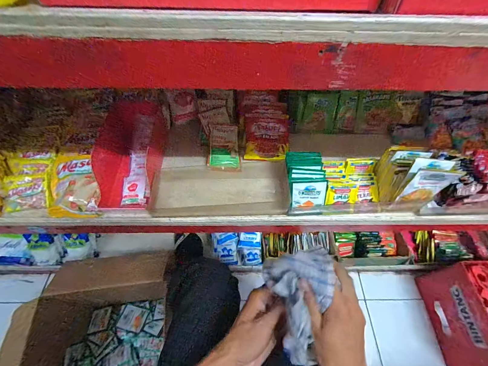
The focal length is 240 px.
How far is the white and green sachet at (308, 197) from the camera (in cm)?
51.6
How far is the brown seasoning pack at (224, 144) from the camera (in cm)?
61.8
